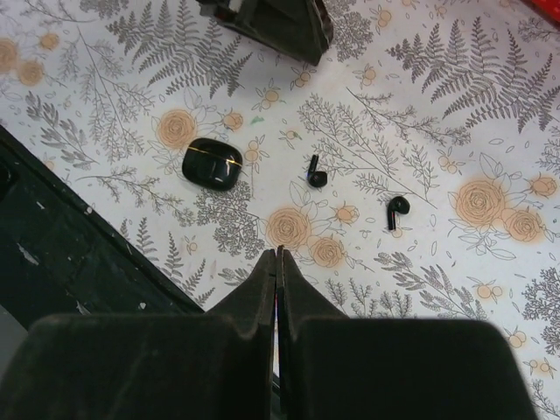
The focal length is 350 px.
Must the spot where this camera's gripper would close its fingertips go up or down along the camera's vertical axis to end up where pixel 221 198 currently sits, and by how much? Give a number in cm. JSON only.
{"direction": "up", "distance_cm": 3.4}

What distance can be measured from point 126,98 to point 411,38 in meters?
0.28

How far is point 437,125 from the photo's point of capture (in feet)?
1.02

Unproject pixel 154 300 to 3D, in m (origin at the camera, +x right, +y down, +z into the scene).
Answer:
(-0.121, 0.083, 0.328)

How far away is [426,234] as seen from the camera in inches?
12.00

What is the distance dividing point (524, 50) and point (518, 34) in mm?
16

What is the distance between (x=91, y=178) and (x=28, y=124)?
94 millimetres

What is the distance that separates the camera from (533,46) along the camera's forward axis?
1.014 ft

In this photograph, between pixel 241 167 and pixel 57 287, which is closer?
pixel 241 167

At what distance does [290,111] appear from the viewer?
327 mm

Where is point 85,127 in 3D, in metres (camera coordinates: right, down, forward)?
(-0.199, -0.088, 0.347)

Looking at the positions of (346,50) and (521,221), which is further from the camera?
(346,50)

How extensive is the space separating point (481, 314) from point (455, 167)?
13.0cm

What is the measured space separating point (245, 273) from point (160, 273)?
0.274ft

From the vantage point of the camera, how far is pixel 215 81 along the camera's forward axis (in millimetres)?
337

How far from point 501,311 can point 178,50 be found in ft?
1.27

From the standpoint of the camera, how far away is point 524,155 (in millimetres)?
302

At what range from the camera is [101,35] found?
354mm

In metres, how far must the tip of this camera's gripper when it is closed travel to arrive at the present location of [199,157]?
0.19

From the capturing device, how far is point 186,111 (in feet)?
1.11

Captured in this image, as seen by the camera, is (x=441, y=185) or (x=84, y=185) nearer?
(x=441, y=185)

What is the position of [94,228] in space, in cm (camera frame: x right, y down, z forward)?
(-18.5, 1.5, 34.1)

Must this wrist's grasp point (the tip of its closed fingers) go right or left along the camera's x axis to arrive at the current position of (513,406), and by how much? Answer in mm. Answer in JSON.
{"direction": "right", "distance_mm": 21}

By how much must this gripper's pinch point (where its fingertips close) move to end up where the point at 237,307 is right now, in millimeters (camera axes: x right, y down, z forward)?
(-9, 4, -65)

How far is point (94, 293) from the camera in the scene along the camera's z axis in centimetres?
33.3
